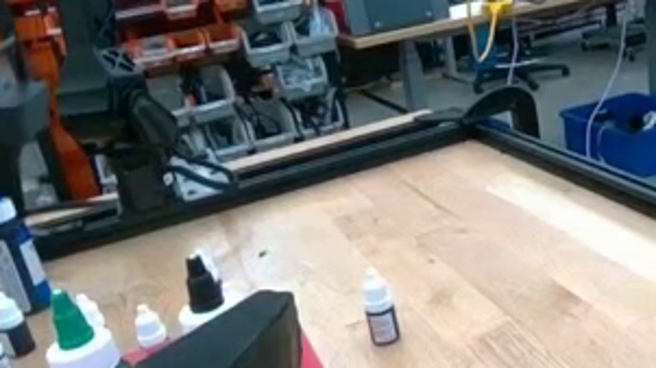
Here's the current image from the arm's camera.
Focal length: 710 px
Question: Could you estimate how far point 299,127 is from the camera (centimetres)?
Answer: 234.9 cm

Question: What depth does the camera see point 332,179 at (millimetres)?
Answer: 763 mm

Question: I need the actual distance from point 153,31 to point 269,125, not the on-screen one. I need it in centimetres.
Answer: 45.1 cm

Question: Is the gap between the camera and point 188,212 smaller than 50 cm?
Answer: Nope

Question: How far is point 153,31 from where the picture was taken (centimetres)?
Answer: 222.8 cm

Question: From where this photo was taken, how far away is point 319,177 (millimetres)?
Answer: 760 mm

